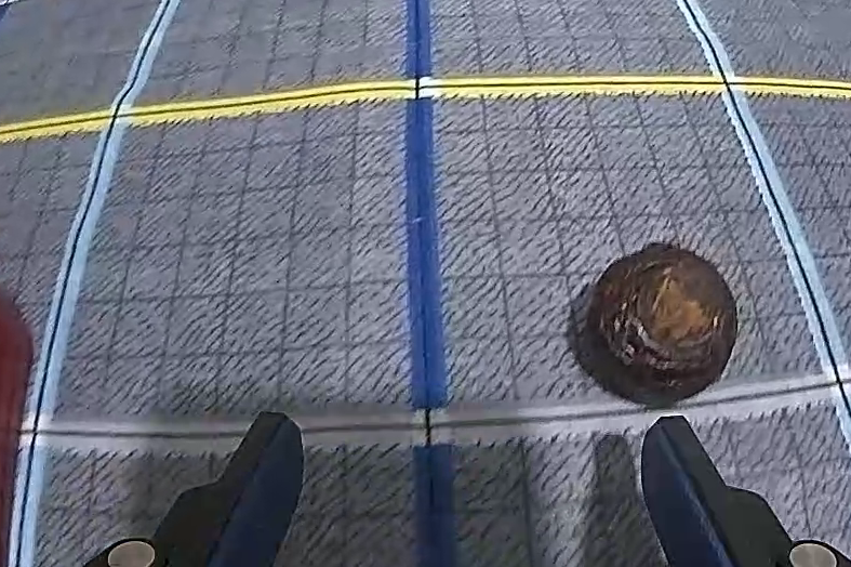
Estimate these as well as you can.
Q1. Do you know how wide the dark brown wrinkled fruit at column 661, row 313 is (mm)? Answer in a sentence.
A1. The dark brown wrinkled fruit at column 661, row 313 has a width of 34 mm.

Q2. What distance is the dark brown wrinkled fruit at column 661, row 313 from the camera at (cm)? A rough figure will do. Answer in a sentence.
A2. Along the camera's viewing axis, the dark brown wrinkled fruit at column 661, row 313 is 14 cm out.

